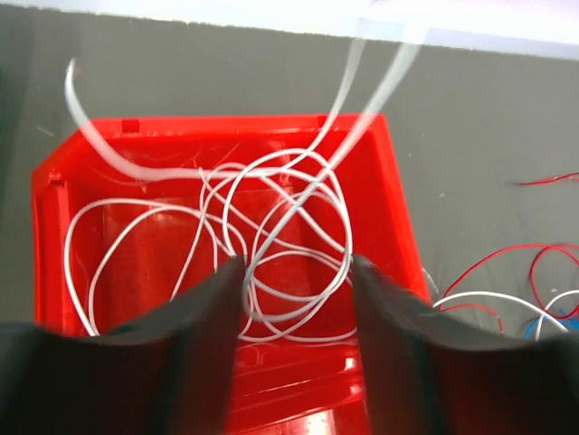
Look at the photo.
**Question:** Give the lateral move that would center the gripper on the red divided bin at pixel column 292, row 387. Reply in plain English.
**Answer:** 0.1 cm to the left to line up with the red divided bin.

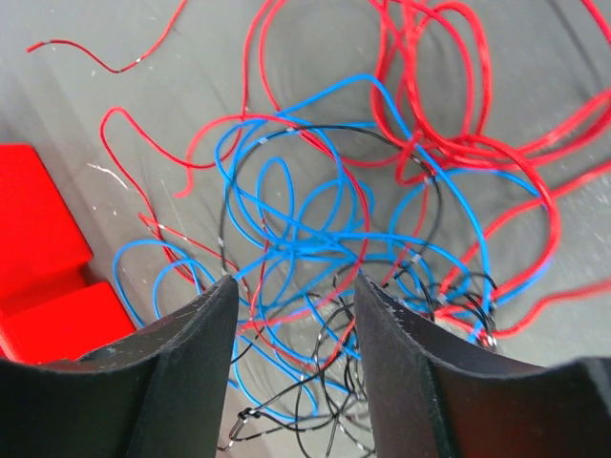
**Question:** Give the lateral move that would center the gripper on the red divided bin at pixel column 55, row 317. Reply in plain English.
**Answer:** 15.9 cm to the left to line up with the red divided bin at pixel column 55, row 317.

